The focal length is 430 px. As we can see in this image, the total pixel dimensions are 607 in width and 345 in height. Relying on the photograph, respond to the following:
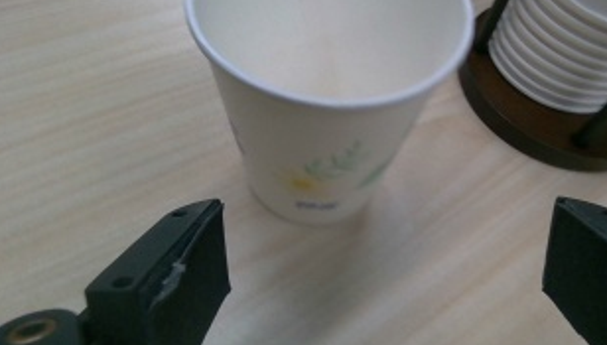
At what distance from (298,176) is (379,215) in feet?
0.17

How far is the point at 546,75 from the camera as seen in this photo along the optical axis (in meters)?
0.18

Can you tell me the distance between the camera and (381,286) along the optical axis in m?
0.15

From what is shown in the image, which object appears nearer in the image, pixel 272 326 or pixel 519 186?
pixel 272 326

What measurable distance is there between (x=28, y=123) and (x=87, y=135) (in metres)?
0.02

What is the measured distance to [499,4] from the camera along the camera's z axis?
0.598ft

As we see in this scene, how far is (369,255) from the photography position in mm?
156

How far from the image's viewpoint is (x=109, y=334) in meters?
0.07

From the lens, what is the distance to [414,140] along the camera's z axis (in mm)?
186

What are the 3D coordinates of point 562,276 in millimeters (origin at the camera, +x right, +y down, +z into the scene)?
(54, 22, 83)

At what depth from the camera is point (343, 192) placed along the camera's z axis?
136 millimetres

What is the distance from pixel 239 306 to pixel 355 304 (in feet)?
0.13

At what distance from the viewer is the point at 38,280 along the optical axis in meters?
0.15

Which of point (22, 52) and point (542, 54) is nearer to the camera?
point (542, 54)

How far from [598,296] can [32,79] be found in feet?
0.70

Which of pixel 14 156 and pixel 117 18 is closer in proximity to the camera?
pixel 14 156

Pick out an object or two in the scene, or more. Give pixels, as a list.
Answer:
- cup (326, 77)

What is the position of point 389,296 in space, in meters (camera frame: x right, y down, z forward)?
(0.031, 0.044, 0.148)
